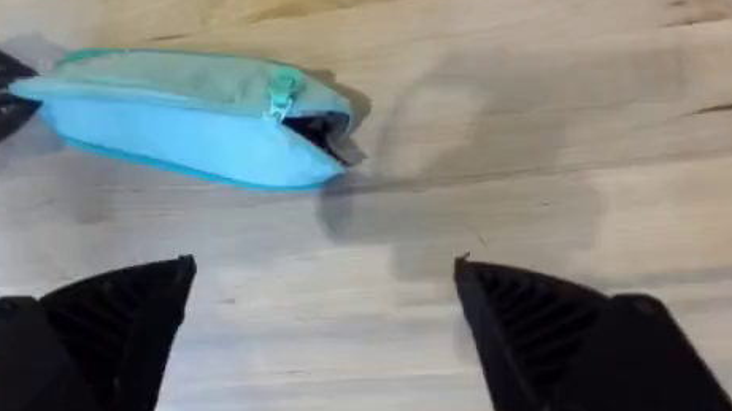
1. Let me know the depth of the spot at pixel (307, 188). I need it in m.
0.436m
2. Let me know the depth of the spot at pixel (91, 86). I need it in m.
0.350m
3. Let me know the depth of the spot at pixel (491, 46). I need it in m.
0.425m
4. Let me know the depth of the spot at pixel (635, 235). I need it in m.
0.432m
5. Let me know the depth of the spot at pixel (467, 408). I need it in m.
0.459m
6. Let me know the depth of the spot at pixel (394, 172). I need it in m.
0.440m
